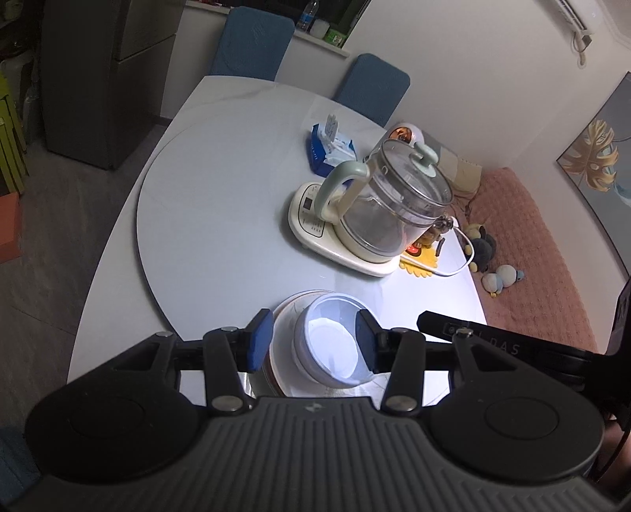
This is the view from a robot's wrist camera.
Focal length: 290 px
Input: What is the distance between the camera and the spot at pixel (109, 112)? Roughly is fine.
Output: Approx. 102 cm.
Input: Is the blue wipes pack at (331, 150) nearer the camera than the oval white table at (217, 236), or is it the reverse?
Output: The oval white table.
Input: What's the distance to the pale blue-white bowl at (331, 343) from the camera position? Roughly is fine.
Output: Approx. 41 cm.
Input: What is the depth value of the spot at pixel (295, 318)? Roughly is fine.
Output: Approx. 40 cm.
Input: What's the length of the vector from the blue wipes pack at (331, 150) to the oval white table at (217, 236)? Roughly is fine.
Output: Approx. 36 cm.
